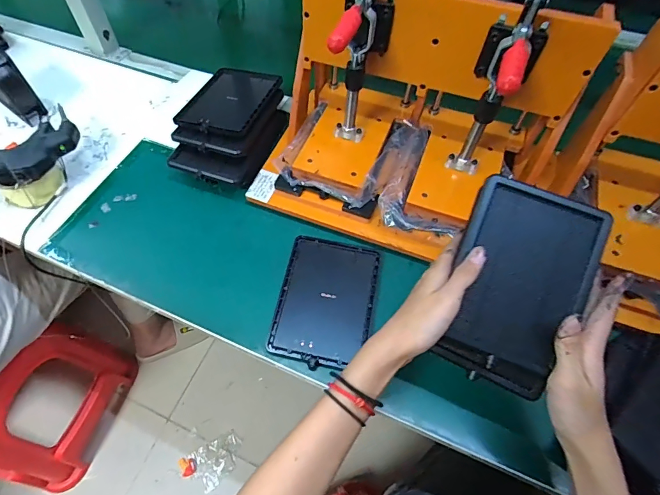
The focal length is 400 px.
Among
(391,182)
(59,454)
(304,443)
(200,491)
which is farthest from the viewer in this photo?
(200,491)

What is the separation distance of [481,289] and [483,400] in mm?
152

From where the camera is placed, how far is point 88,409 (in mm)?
992

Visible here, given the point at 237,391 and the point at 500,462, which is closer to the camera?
the point at 500,462

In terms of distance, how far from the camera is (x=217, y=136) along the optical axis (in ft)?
1.85

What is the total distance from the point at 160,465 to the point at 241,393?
285 mm

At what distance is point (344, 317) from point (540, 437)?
235 millimetres

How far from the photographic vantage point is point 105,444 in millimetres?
1078

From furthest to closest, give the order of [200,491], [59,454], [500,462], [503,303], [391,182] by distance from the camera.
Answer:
[200,491] → [59,454] → [391,182] → [500,462] → [503,303]

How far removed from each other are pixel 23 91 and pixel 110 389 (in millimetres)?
819

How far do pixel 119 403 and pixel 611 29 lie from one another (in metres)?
1.32

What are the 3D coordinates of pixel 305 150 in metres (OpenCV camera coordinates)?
(-0.036, -0.138, 0.561)

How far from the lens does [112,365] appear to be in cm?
107.8

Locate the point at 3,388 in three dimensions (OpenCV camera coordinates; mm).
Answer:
(-652, 281, 751)

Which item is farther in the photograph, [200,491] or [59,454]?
[200,491]

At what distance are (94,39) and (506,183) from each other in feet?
2.57

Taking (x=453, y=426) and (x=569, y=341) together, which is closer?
(x=569, y=341)

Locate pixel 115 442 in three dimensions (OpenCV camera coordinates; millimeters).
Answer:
(-603, 546, 1083)

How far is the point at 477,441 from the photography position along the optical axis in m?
0.44

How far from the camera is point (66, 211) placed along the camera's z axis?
0.56 m

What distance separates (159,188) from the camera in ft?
1.95

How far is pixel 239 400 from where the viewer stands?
3.646ft

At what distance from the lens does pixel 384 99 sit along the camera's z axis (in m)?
0.71
